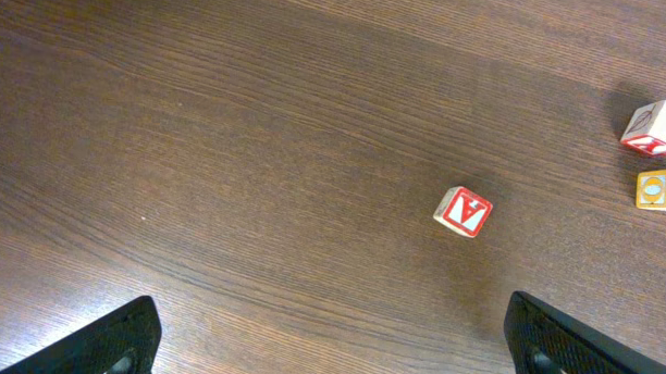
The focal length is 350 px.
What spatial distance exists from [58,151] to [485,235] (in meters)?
0.39

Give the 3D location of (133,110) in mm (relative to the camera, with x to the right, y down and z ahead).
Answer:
(-184, -71, 324)

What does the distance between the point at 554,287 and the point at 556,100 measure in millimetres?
160

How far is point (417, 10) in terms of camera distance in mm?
315

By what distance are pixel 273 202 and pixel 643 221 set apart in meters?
0.31

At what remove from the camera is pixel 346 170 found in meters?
0.31

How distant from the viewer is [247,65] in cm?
32.1

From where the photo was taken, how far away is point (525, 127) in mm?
302

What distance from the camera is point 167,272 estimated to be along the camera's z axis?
312mm

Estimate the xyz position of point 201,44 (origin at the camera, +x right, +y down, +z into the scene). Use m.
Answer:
(-0.121, -0.132, 0.325)

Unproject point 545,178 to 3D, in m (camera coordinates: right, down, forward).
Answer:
(0.181, -0.007, 0.298)

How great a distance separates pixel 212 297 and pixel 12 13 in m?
0.33

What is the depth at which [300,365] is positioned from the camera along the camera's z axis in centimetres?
29.9

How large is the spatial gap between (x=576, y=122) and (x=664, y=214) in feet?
0.34

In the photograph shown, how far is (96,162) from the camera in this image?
1.058 feet

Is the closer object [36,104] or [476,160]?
[476,160]

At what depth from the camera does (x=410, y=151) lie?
30.7 centimetres

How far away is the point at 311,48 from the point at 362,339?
0.26 meters

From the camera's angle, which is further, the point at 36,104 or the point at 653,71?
the point at 36,104

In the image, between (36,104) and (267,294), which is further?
(36,104)

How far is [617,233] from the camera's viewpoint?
291mm
